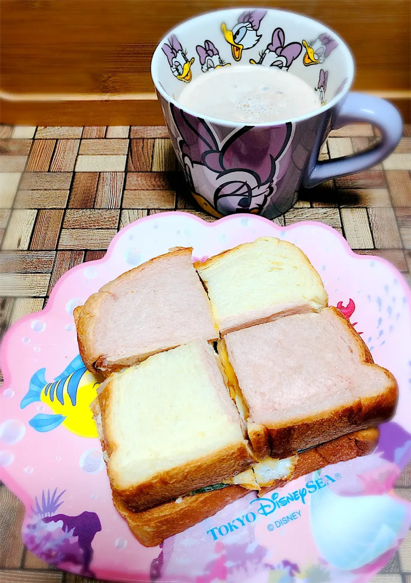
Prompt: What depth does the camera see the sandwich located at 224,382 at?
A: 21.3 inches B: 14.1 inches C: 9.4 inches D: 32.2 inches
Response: C

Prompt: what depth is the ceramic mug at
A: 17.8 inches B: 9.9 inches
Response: B

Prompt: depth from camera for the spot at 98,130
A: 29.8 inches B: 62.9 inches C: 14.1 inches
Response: C

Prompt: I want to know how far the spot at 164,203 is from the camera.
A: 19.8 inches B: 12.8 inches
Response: B

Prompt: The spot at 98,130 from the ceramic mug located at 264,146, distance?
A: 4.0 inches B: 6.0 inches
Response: B

